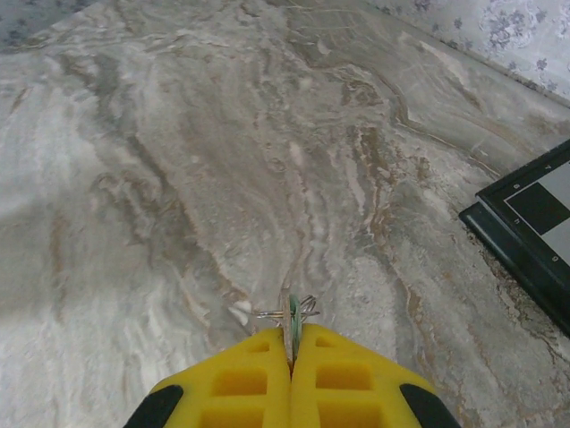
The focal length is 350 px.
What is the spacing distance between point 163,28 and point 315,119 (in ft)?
0.928

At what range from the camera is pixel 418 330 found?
0.297 metres

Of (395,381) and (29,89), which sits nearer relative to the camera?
(395,381)

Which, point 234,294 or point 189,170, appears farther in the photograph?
point 189,170

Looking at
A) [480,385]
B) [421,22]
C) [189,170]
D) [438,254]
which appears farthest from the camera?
[421,22]

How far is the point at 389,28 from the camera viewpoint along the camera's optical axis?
1.591 feet

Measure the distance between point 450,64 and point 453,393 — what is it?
0.386 metres

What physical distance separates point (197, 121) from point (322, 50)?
0.196 meters

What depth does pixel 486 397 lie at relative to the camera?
0.889 feet

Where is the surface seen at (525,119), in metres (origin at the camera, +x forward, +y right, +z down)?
(0.398, 0.278, -0.109)

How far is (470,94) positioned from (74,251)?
18.76 inches

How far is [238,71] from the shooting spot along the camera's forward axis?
456 mm

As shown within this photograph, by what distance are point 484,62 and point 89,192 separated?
51.9cm

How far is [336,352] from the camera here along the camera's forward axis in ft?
0.249

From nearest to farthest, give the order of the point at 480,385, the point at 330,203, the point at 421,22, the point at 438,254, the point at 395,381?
the point at 395,381
the point at 480,385
the point at 438,254
the point at 330,203
the point at 421,22

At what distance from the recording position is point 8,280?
0.335 meters

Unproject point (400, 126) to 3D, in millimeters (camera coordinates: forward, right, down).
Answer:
(400, 133, -100)

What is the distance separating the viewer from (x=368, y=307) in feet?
1.010

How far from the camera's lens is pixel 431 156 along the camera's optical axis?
38.0 cm

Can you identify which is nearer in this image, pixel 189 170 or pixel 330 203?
pixel 330 203

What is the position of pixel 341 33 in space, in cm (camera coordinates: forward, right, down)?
(48.3, 7.8, -25.1)

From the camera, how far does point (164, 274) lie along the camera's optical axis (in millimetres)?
331

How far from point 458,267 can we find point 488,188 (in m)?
0.076
